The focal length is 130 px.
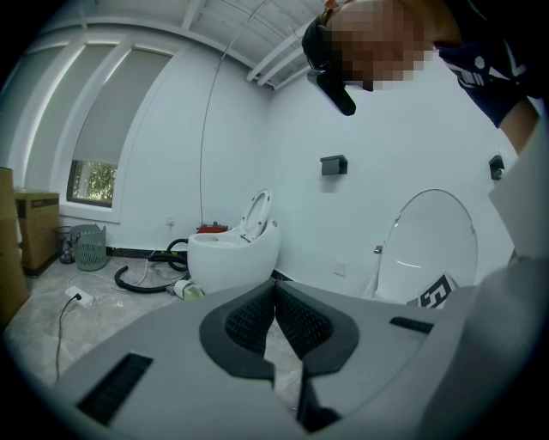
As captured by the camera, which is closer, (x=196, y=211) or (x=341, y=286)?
(x=341, y=286)

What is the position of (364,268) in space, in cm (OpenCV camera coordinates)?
(59.6, 34.5, 72.8)

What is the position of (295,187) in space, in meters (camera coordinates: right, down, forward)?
(0.209, -0.284, 1.251)

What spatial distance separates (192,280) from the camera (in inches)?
30.48

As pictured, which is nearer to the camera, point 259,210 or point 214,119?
point 259,210

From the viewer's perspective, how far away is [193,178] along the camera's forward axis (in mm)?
1322

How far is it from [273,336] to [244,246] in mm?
576

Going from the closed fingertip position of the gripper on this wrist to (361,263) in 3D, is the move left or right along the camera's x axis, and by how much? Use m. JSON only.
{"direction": "right", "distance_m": 0.576}

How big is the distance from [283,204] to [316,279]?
782mm

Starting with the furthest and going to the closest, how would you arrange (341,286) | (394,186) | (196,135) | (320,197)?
(196,135) > (320,197) > (341,286) > (394,186)

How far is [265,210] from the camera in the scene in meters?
0.930

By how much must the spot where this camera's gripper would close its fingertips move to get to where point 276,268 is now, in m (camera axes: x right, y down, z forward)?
(0.017, 0.494, 1.202)

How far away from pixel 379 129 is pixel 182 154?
188.8 cm

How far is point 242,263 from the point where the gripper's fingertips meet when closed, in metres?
0.769

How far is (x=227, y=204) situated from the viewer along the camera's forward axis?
5.246 feet

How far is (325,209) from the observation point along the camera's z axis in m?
0.995

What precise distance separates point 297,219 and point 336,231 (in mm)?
390

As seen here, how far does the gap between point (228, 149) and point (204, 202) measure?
746 mm

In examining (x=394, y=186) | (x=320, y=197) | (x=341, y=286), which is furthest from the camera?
(x=320, y=197)

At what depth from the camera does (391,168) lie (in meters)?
0.648

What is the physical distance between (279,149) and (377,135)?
1081 millimetres

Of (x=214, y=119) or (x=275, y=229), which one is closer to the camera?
(x=275, y=229)

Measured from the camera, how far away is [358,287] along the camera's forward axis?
2.394 feet

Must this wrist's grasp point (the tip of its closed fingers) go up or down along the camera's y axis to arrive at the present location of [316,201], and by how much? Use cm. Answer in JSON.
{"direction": "up", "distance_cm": 18.1}

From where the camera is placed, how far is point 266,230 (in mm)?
910

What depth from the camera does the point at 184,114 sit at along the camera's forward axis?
1.125 metres

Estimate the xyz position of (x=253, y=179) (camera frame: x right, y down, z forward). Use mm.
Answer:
(-294, -531, 1789)
